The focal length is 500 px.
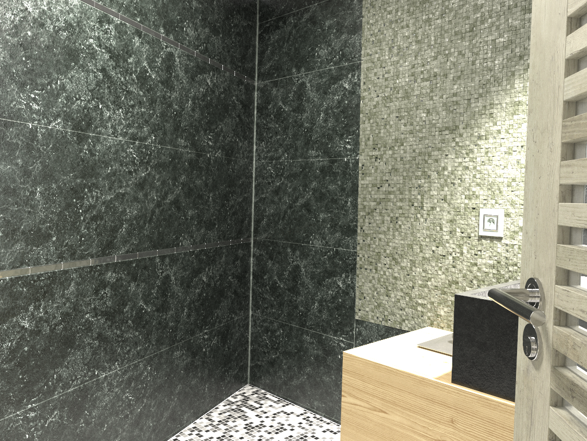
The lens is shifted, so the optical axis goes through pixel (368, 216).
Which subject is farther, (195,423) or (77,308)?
(195,423)

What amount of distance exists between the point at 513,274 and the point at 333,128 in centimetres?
143

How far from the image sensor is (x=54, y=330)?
2048mm

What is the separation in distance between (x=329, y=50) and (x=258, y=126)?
83 cm

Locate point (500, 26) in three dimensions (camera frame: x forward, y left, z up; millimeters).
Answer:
(2349, -618, 893)

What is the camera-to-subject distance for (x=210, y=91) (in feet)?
10.0

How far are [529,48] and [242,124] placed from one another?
200cm

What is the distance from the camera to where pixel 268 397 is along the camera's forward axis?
345 cm

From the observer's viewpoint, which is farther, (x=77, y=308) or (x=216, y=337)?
(x=216, y=337)

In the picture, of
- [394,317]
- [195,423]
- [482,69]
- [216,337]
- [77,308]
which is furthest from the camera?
[216,337]

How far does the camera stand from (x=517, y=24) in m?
2.29

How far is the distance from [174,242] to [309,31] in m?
1.57

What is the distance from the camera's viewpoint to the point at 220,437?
286 centimetres

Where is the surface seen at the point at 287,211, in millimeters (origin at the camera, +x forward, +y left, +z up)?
(3386, 548, 39)

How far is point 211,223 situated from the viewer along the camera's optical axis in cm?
313

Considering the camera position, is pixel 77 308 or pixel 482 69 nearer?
pixel 77 308

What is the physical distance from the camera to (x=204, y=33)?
117 inches

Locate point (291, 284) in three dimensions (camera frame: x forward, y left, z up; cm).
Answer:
(336, 52, -45)

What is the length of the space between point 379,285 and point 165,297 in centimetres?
118

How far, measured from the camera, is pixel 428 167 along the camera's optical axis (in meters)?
2.62

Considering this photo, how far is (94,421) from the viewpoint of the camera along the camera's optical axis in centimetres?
227

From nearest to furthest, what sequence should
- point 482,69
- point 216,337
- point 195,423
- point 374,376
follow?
1. point 374,376
2. point 482,69
3. point 195,423
4. point 216,337

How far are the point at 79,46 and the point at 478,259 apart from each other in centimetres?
200
